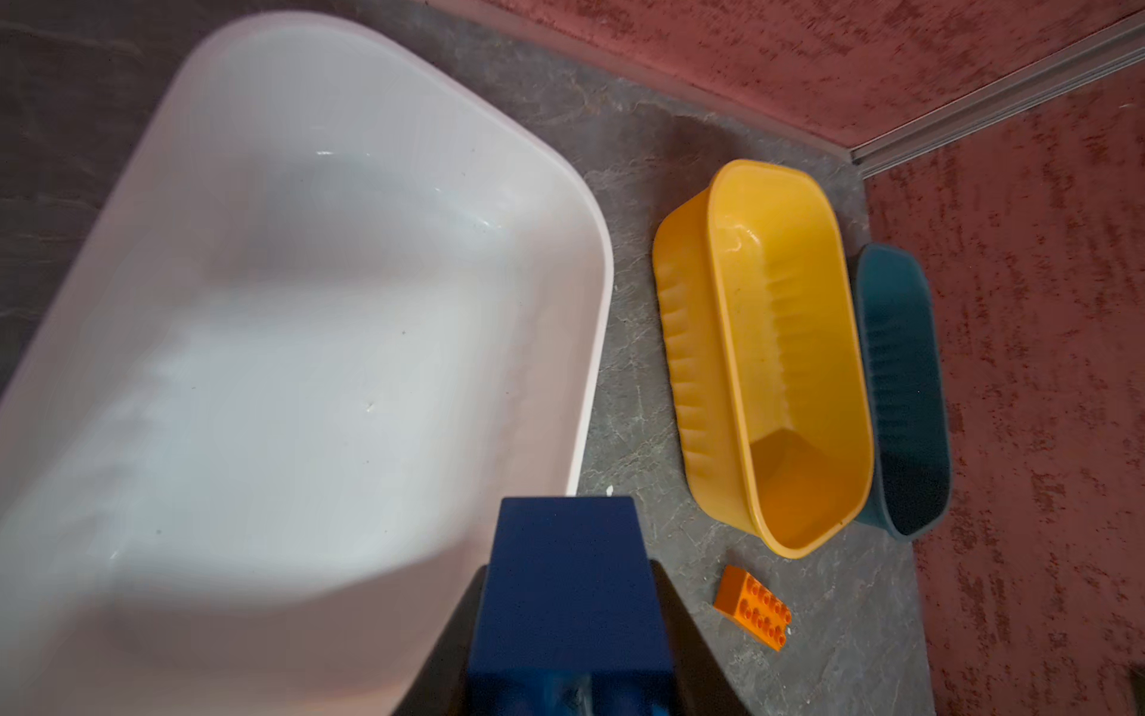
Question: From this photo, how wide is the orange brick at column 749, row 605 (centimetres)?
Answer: 3.3 centimetres.

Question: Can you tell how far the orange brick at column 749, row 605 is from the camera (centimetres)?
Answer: 29.6 centimetres.

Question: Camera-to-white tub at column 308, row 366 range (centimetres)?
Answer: 18.0 centimetres.

